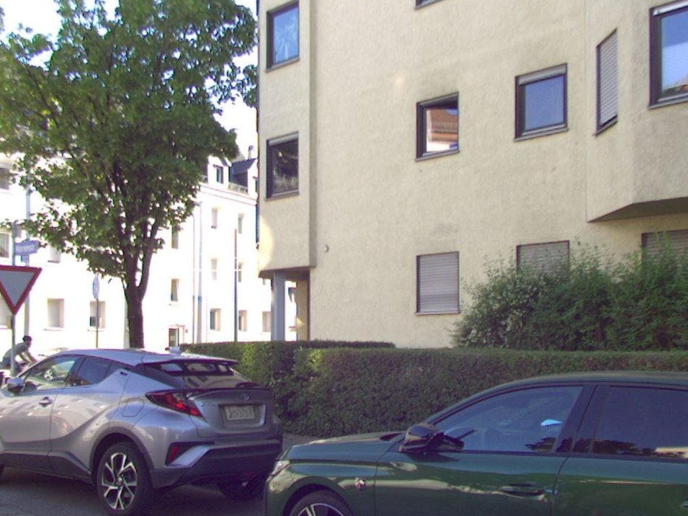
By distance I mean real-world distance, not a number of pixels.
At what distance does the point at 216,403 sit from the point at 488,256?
6.95 metres

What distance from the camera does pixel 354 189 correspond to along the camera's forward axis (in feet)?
46.4

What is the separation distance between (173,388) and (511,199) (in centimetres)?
743

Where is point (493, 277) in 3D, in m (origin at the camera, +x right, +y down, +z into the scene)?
(2.45, 0.33, 12.07)

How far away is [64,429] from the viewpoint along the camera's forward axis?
663 cm

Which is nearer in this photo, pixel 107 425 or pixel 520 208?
pixel 107 425

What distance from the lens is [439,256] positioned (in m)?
12.8

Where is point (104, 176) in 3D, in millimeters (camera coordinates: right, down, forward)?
(-5471, -1809, 16303)

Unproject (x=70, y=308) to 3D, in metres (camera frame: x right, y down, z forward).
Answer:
(-13.71, 2.44, 35.12)

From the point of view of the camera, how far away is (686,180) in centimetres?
942

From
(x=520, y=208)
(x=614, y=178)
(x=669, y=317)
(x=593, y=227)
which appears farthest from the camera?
(x=520, y=208)

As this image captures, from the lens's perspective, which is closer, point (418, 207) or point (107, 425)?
point (107, 425)

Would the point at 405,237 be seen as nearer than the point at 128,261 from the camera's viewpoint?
Yes

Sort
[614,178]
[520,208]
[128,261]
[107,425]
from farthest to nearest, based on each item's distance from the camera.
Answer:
1. [128,261]
2. [520,208]
3. [614,178]
4. [107,425]

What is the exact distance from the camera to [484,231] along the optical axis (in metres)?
12.3

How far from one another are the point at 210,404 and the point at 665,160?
21.9 feet

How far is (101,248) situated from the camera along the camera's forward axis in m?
16.5

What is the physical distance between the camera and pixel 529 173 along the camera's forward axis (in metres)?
11.9

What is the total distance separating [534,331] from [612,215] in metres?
2.29

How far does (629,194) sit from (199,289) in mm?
35413

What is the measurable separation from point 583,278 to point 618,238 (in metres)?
1.61

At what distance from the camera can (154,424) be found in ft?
19.8

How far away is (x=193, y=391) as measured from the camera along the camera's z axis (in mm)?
6194
